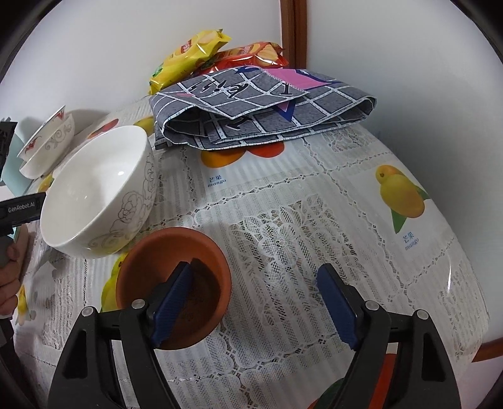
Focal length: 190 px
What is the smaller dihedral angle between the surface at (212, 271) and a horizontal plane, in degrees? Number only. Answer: 49
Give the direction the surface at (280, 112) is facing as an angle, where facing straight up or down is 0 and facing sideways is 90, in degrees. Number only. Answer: 10
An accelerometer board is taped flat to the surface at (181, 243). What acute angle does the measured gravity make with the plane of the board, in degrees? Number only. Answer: 40
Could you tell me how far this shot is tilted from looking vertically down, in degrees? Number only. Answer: 36
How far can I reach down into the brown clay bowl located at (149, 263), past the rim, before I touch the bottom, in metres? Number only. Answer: 0.022
